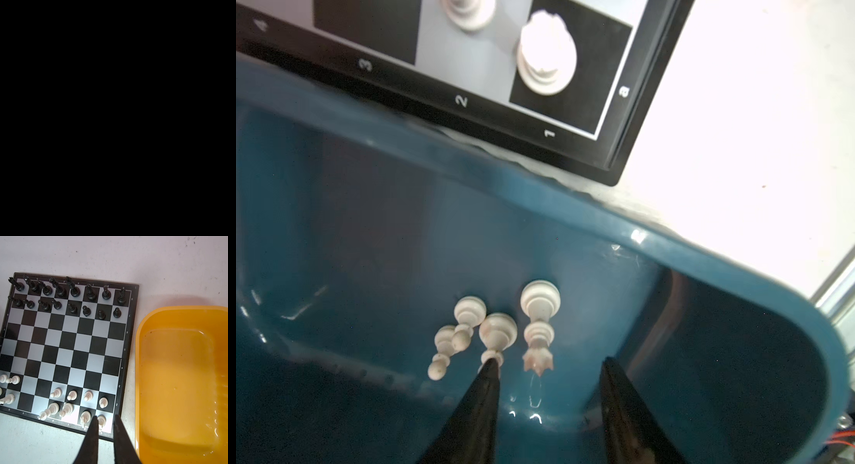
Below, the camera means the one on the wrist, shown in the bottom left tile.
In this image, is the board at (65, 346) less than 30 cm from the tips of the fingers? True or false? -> true
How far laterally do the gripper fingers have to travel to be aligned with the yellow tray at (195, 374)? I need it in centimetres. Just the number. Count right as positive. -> 17.3
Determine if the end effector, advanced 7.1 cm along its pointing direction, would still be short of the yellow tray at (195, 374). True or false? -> true
